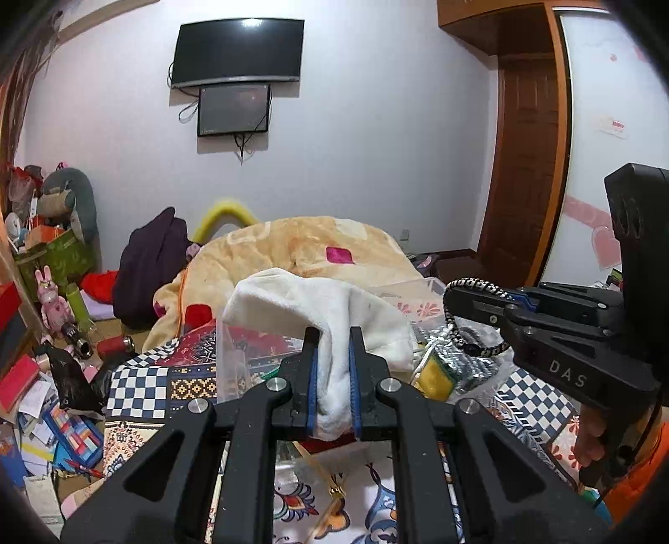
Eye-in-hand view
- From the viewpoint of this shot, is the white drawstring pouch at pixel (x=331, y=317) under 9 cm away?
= No.
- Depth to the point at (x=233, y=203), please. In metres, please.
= 1.399
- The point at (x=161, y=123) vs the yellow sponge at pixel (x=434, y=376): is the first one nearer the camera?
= No.
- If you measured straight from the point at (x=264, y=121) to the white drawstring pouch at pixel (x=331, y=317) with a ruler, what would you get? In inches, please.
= 55.4
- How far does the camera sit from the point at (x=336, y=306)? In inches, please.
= 4.7
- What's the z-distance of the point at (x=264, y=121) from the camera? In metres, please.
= 1.190
